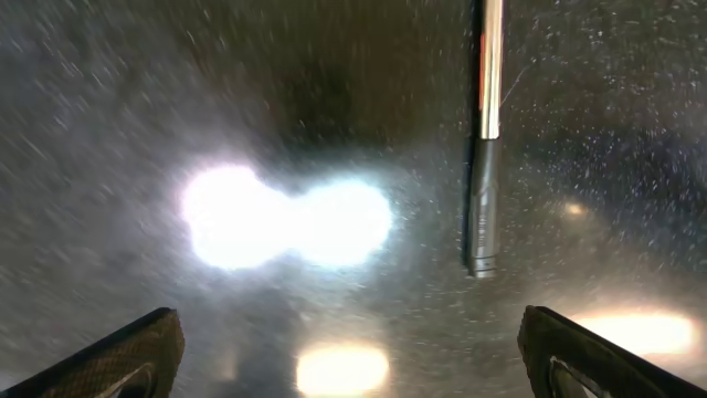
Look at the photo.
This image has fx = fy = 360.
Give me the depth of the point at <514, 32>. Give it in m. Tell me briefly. About 0.179 metres.
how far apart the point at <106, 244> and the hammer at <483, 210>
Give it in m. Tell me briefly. Best guess: 0.204 metres.
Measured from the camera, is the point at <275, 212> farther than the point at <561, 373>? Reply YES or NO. YES
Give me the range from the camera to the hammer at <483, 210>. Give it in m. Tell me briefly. It's roughly 0.199 metres from the lens.
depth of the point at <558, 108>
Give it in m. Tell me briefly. It's about 0.191 metres away.
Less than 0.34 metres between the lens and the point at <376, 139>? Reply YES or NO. YES
